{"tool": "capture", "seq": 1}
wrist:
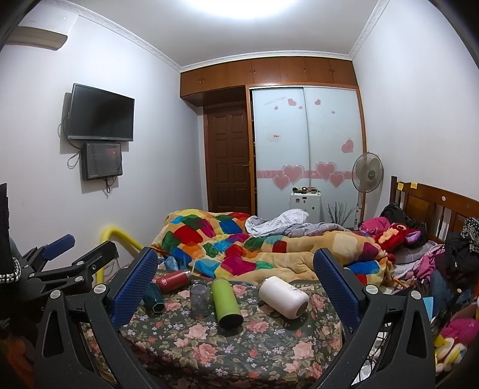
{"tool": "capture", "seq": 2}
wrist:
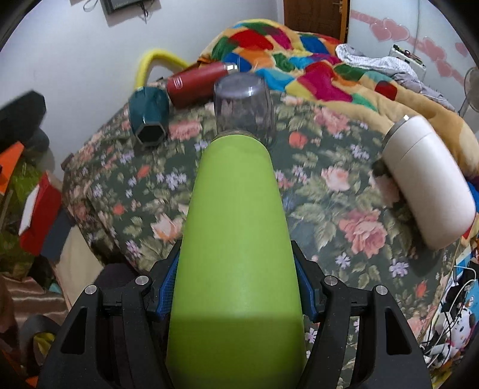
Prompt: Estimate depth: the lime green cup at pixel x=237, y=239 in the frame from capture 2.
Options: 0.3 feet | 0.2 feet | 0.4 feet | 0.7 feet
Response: 0.3 feet

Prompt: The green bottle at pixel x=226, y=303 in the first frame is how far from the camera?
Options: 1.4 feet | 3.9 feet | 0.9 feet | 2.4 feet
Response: 1.4 feet

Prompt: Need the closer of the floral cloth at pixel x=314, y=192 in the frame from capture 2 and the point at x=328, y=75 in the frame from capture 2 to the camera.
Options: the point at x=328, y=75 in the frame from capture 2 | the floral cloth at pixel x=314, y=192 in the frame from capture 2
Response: the floral cloth at pixel x=314, y=192 in the frame from capture 2

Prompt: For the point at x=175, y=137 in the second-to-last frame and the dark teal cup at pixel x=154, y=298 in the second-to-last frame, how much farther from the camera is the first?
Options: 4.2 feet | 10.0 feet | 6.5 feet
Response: 6.5 feet

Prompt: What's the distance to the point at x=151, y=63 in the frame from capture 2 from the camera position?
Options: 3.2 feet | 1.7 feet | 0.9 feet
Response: 3.2 feet

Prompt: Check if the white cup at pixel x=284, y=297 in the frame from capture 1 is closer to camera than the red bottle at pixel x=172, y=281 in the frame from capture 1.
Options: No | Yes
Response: Yes

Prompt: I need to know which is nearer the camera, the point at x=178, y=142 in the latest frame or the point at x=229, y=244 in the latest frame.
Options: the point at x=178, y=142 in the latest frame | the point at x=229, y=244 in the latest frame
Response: the point at x=229, y=244 in the latest frame

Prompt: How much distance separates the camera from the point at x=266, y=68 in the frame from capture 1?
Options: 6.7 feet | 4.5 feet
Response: 6.7 feet

